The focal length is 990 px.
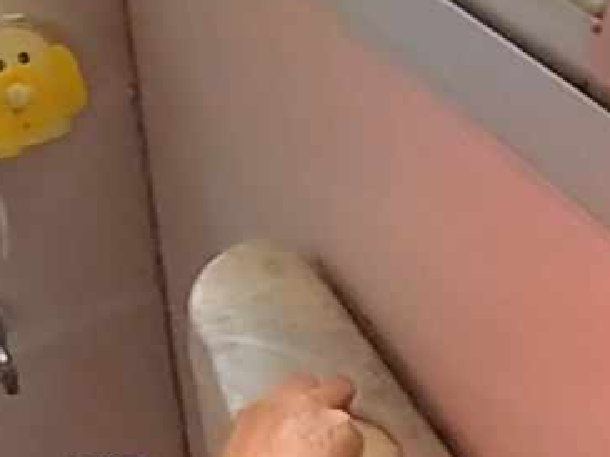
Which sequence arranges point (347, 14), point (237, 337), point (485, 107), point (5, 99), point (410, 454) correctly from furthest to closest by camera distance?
point (485, 107), point (347, 14), point (5, 99), point (237, 337), point (410, 454)

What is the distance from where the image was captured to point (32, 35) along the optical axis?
865 mm

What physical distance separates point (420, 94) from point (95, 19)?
1.267ft

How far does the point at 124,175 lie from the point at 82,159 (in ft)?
0.224

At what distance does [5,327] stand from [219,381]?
582mm

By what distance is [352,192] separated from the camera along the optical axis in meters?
1.280

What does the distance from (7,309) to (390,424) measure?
2.237 feet

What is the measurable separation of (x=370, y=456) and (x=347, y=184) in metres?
0.677

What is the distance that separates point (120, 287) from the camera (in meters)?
1.265

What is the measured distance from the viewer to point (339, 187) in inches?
50.04

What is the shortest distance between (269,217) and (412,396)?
0.646 m

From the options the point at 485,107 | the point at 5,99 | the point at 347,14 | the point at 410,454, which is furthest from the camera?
the point at 485,107

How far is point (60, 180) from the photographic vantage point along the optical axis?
1134mm

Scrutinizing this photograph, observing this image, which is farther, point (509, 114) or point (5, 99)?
point (509, 114)

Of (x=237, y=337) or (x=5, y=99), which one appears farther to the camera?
(x=5, y=99)

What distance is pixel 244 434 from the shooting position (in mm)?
560

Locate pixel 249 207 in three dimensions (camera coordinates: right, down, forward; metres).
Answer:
(-0.072, -0.027, 1.277)

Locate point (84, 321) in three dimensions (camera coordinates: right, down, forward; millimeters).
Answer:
(-283, 118, 1257)

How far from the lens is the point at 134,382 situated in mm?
1316

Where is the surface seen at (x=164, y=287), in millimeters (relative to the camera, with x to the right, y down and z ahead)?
(-185, 78, 1296)

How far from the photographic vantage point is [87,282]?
123.8 cm

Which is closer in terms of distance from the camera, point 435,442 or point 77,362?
point 435,442

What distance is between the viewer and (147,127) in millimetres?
1166
